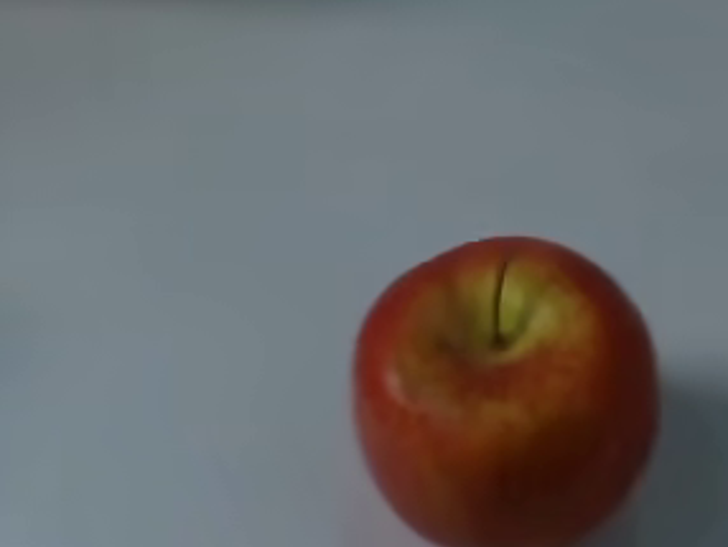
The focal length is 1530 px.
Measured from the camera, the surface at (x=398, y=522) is 421 mm away.
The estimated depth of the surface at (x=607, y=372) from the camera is 362 mm.
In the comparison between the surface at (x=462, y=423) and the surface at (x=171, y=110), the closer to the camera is the surface at (x=462, y=423).
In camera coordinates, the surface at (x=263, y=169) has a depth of 508 mm.
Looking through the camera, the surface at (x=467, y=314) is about 379 mm away.
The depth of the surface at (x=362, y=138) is 515 mm.
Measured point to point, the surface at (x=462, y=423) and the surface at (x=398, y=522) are 71 mm apart.
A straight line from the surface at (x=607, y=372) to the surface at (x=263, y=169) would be 181 mm long.
